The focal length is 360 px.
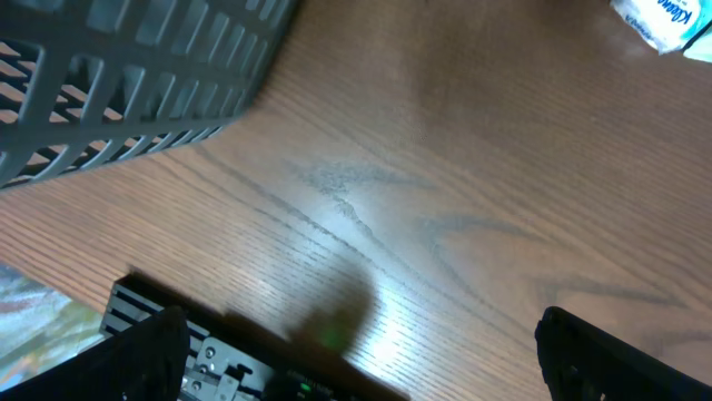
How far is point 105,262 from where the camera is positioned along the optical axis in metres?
0.361

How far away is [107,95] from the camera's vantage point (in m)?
0.148

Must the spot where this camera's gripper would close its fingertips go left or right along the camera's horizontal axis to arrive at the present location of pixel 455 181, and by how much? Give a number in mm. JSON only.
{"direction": "right", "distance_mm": 80}

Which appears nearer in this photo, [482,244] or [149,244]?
[482,244]

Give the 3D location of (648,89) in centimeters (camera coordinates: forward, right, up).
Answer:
(26.5, 21.5, 8.3)

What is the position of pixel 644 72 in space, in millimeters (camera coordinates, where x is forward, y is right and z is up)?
(264, 211, 95)

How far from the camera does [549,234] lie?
294 millimetres

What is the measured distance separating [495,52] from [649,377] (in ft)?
0.868

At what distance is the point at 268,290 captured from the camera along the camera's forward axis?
34.0cm

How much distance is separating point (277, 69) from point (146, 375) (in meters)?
0.268

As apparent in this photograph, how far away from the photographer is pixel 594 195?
11.17 inches

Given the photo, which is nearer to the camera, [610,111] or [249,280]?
[610,111]

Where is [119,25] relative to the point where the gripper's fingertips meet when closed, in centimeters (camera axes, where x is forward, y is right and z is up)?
(3.9, -8.9, 10.0)

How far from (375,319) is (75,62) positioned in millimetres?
281

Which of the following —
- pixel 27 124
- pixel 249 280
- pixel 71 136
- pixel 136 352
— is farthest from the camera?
pixel 249 280

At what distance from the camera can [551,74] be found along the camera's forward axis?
27.3 centimetres

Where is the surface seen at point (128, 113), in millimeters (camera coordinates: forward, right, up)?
(167, -107, 41)

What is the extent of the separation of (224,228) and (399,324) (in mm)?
184

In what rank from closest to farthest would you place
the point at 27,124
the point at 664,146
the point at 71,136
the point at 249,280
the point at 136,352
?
the point at 136,352, the point at 27,124, the point at 71,136, the point at 664,146, the point at 249,280

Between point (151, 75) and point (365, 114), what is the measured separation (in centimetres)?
16.7

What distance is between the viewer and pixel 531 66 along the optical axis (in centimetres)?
27.4

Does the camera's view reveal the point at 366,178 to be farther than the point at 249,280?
No

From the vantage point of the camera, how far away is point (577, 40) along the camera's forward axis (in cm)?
26.6

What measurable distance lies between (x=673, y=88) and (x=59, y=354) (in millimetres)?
627

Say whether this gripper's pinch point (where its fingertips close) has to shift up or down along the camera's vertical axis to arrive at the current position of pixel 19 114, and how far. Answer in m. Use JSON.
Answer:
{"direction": "up", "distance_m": 0.062}

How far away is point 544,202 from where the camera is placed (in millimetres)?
290

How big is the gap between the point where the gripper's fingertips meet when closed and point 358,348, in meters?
0.263
